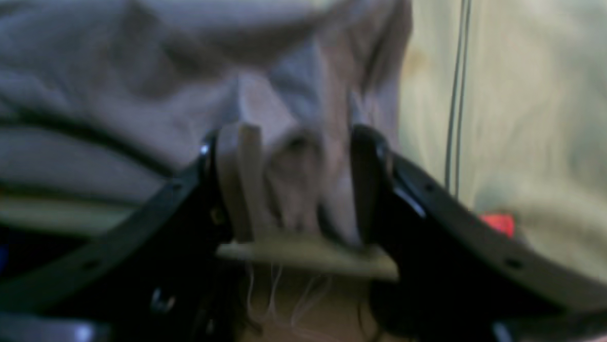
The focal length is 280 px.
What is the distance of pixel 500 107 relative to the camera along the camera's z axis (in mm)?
235

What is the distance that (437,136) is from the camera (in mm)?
227

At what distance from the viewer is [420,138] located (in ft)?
0.743

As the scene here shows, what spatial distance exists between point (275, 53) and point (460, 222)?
0.192 metres

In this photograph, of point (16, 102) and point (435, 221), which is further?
point (16, 102)

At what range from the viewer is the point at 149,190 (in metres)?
0.209

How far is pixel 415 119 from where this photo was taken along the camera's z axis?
23.0 cm

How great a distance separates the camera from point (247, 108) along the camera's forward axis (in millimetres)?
204

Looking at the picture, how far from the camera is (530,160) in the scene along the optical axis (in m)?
0.225

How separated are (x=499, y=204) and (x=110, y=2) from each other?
36.1 cm

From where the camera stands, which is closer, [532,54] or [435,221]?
[435,221]

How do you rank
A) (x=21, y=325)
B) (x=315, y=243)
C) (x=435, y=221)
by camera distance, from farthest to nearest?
(x=315, y=243)
(x=435, y=221)
(x=21, y=325)

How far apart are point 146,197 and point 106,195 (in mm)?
29

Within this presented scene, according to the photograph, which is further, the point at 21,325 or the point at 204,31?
the point at 204,31

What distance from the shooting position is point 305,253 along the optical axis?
0.205 metres

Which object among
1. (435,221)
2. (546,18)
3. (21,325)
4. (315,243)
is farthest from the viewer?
(546,18)

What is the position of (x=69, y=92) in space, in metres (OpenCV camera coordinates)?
(-0.188, -0.063, 0.223)

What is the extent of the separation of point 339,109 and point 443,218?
0.150 metres

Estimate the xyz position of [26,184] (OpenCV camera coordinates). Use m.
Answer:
(-0.204, 0.010, 0.206)

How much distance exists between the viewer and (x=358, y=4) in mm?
208

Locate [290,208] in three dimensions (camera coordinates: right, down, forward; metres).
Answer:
(-0.009, 0.027, 0.203)

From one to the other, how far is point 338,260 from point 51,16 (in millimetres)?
310

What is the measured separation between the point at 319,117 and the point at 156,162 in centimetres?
12.4
